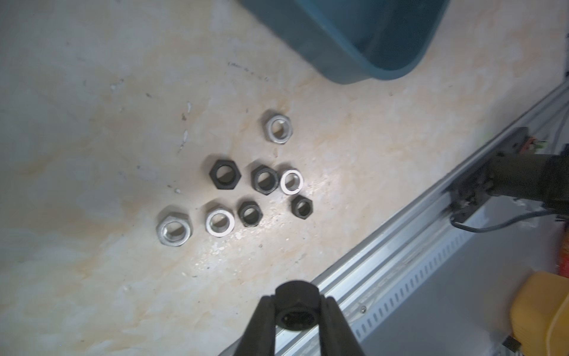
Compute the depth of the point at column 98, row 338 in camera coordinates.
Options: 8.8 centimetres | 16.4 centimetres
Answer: 16.4 centimetres
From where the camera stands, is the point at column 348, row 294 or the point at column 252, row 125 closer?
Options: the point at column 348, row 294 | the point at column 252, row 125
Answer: the point at column 252, row 125
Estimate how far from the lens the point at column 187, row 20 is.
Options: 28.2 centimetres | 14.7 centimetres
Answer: 14.7 centimetres
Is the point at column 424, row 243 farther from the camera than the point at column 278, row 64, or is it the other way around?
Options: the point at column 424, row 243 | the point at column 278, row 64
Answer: the point at column 424, row 243
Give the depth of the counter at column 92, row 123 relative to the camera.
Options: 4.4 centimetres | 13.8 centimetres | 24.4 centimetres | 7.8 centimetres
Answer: 13.8 centimetres
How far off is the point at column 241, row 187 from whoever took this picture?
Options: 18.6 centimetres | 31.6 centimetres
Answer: 18.6 centimetres
